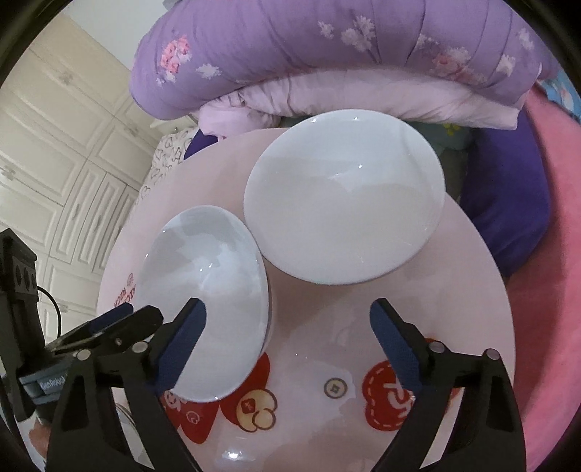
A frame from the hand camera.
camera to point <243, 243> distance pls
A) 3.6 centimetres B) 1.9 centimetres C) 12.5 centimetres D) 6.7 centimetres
C) 12.5 centimetres
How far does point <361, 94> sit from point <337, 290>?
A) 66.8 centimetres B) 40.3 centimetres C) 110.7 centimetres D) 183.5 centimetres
B) 40.3 centimetres
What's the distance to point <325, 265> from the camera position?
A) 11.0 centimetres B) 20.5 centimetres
A) 11.0 centimetres
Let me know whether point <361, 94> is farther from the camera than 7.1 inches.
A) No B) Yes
B) Yes
